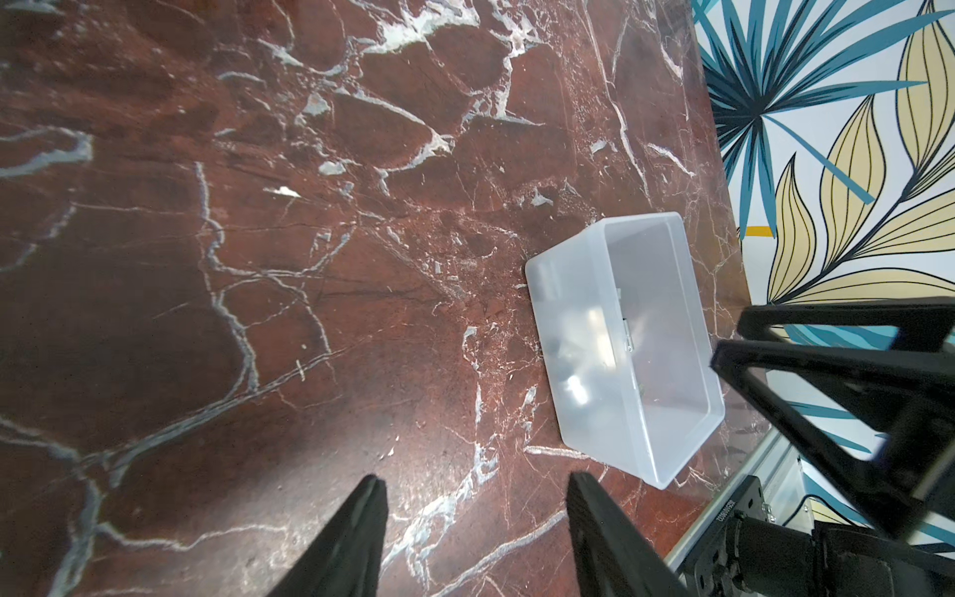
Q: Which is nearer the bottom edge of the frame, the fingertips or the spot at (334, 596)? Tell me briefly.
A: The spot at (334, 596) is closer to the bottom edge than the fingertips.
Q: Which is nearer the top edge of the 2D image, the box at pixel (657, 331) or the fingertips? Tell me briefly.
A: The box at pixel (657, 331) is closer to the top edge than the fingertips.
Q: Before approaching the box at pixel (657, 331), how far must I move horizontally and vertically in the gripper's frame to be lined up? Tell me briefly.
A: Go 14.8 cm to the right and 5.8 cm down.
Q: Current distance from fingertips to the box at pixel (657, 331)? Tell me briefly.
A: 23.2 cm, roughly.
